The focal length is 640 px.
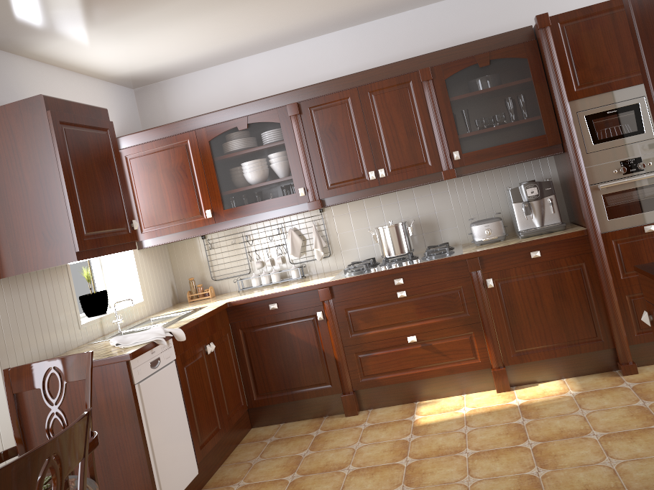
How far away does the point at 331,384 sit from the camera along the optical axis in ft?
13.0

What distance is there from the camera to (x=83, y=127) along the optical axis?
308cm

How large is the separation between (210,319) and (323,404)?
89cm

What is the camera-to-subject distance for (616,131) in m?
3.52

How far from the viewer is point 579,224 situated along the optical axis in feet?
12.5

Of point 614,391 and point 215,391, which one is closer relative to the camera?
point 614,391

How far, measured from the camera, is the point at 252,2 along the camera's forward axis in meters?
3.39

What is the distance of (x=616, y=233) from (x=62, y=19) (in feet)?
10.3

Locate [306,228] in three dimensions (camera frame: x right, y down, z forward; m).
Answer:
(-0.15, -0.12, 4.50)

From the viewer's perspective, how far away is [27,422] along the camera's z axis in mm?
2957

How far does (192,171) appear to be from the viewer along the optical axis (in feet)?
13.6

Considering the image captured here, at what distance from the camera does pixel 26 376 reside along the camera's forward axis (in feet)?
7.33

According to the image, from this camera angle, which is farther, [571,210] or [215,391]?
[571,210]

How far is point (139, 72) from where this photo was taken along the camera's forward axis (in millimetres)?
4263

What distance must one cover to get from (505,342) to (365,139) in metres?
1.45

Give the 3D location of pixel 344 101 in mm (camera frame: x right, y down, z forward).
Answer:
(110, -896, 3913)

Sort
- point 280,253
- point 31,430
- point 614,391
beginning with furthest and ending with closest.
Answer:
point 280,253 > point 614,391 > point 31,430

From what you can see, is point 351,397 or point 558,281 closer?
point 558,281

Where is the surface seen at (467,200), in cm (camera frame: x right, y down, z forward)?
(94, -30, 427)

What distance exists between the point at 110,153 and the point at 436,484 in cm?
223

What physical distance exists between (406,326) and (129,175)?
2.07 metres

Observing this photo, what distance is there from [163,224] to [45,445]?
318 centimetres

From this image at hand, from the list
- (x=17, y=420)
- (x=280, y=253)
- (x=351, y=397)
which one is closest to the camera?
(x=17, y=420)
